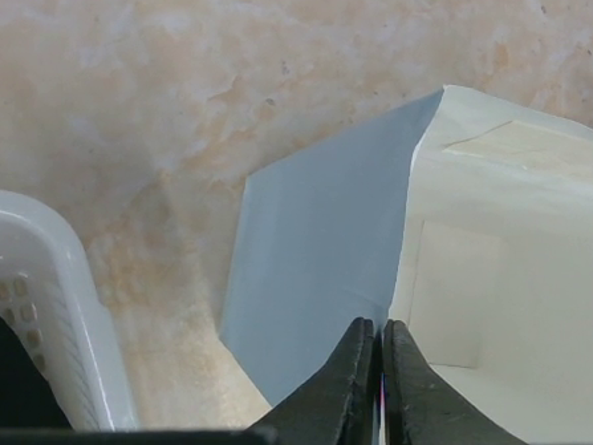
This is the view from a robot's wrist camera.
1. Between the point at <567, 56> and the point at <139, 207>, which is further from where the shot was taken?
The point at <567, 56>
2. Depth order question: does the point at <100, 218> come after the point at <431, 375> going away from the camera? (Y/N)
Y
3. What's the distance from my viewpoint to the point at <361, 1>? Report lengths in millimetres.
Approx. 419 mm
